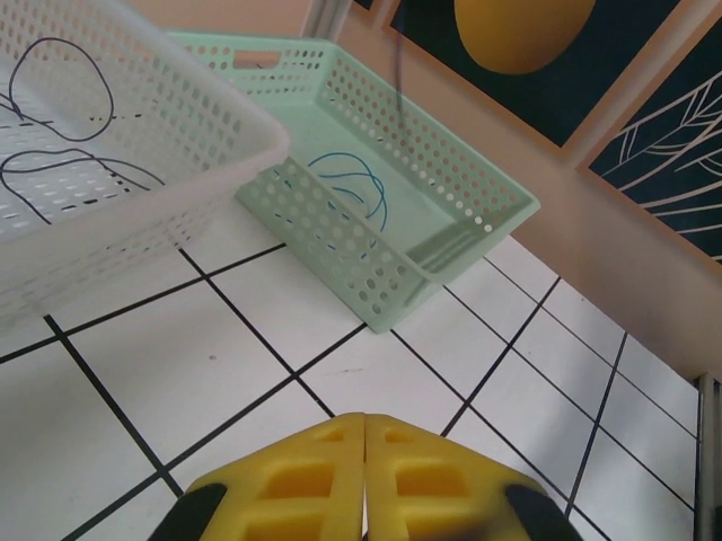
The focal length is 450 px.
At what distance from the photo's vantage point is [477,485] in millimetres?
64

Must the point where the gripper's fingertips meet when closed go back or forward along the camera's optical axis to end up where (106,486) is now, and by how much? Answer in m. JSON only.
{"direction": "forward", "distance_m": 0.121}

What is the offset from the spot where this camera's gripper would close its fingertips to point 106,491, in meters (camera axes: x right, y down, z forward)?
(-0.123, 0.072, 0.120)

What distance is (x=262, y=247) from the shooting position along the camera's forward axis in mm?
375

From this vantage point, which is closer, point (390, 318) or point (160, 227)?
point (160, 227)

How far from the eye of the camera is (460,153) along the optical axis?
514mm

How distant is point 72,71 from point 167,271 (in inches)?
7.50

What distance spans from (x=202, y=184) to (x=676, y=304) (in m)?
0.578

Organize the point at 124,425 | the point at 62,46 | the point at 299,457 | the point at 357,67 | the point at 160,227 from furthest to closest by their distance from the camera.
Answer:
the point at 357,67 → the point at 62,46 → the point at 160,227 → the point at 124,425 → the point at 299,457

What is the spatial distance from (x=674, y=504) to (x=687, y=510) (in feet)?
0.047

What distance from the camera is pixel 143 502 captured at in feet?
0.711

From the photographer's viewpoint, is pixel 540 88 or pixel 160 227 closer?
pixel 160 227

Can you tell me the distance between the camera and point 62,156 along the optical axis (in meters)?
0.342

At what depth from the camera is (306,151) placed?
508 mm

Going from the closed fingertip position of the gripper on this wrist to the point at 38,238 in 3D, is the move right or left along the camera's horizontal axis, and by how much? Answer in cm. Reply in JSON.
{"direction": "left", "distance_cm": 12.6}

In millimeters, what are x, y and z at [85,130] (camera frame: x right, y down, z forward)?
(-222, -116, 359)

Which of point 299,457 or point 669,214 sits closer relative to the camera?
point 299,457

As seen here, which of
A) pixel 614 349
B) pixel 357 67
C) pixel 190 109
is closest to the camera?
pixel 190 109

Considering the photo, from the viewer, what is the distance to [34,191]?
31.0cm

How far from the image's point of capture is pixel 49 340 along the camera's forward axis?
25.0 cm

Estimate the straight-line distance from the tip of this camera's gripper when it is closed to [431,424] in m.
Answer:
0.247

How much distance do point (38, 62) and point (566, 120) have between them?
1.841 feet

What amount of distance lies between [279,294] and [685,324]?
51.3cm

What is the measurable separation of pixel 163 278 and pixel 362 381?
0.521 feet

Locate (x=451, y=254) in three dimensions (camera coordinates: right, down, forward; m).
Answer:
(0.101, -0.020, 0.484)

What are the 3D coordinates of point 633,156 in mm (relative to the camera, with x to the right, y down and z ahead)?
(329, -140, 529)

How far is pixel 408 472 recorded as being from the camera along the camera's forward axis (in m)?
0.071
